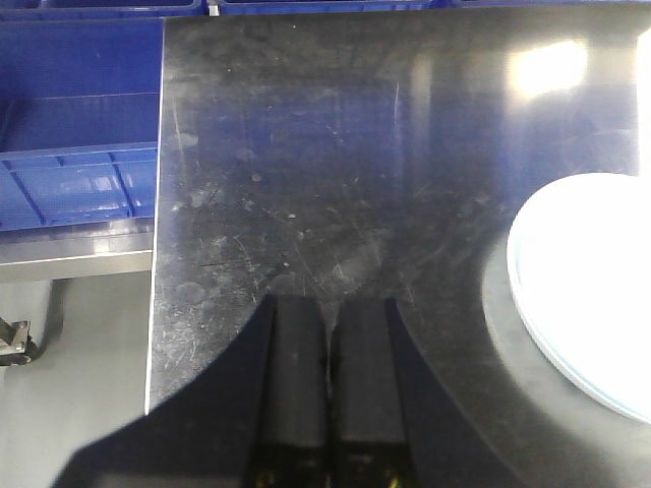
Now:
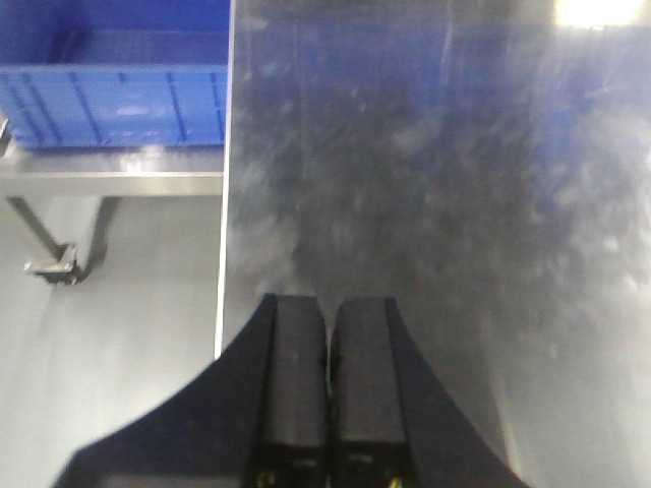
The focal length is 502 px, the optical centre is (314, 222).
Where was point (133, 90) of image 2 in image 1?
[75, 171]
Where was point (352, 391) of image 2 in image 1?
on the gripper
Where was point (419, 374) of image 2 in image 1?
on the gripper
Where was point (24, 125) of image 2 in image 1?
out of view
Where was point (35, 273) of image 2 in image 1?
out of view
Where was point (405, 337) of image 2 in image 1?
on the gripper
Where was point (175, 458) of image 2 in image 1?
on the gripper
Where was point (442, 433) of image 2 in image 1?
on the gripper
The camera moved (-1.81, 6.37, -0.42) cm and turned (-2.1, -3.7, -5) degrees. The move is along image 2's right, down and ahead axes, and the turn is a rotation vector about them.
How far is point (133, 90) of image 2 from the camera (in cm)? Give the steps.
Same point in image 1: (75, 171)
Lens distortion: small
Without the rotation = (75, 171) rotated by (2.1, 3.7, 5) degrees = (118, 135)
Parallax in y = 135 - 90 = 45 px
Pixels from centre = 135 - 222 = -87 px
Depth = (focal length · move down - pixels from centre · move ahead) / parallax = (502 · 6.37 - (-87) · (-0.42)) / 45 = (3197.74 - 36.54) / 45 = 3161.2 / 45 = 70.2 cm
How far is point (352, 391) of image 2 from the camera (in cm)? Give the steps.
Same point in image 1: it moves with the camera, so can't triangulate
Depth by eye ≈ 8.6 cm
